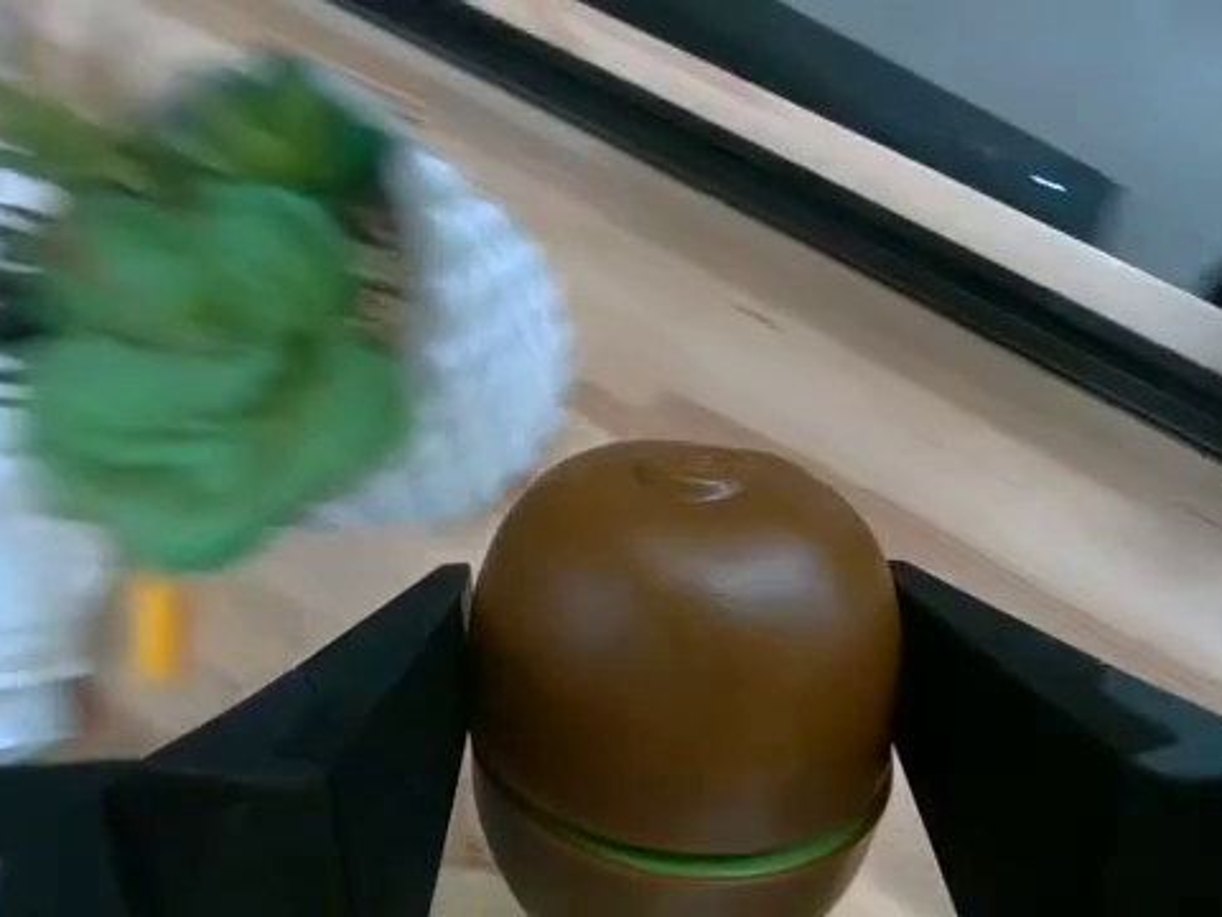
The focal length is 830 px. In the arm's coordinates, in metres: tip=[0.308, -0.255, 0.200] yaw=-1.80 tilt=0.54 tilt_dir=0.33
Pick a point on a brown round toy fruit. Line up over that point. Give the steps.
Brown round toy fruit: pixel (686, 615)
Spot straight below the gripper: (683, 600)
Error right in the image ≈ 0.006 m
Error up in the image ≈ 0.001 m
Image right, in the arm's axes = (cos(yaw), sin(yaw)) = (cos(-1.80), sin(-1.80)) = (-0.227, -0.974)
Image up, in the arm's axes = (-sin(yaw), cos(yaw)) = (0.974, -0.227)
Move = error right · image right + error up · image up = 0.006 · (-0.227, -0.974) + 0.001 · (0.974, -0.227) = (0.000, -0.006) m
Goal = tip + move = (0.308, -0.255) + (0.000, -0.006) = (0.308, -0.261) m
Length of the move = √(0.000² + (-0.006)²) = 0.006 m
Already lined up (within 0.02 m)? 0.006 < 0.02, so yes
